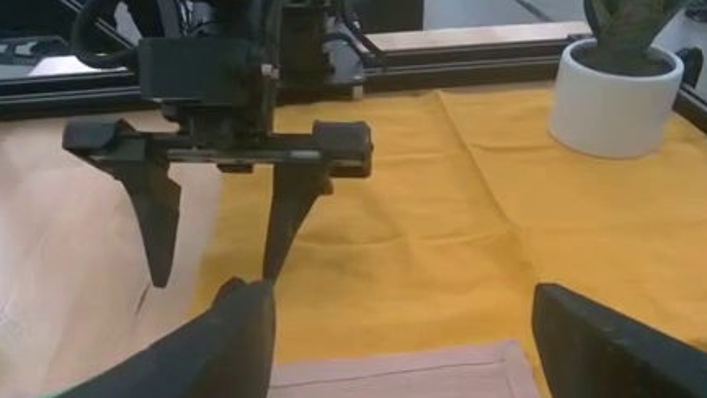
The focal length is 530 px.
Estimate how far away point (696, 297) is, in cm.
32.5
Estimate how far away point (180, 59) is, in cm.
26.1
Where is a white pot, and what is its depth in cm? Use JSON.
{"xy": [611, 111], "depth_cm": 43.6}
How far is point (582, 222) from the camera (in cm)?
38.8
